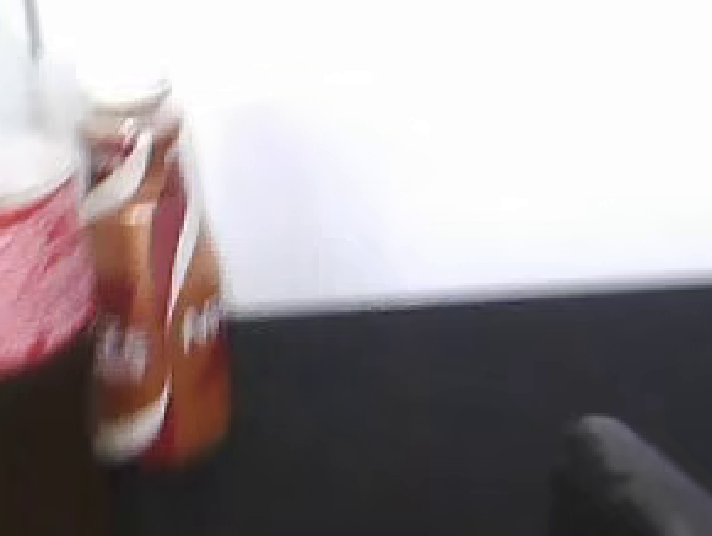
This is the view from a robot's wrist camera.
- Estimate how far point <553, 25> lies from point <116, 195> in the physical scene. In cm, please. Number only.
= 25.1
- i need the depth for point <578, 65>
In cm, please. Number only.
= 59.4
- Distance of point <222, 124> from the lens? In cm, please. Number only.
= 59.3
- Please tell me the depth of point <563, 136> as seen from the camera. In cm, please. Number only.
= 61.1
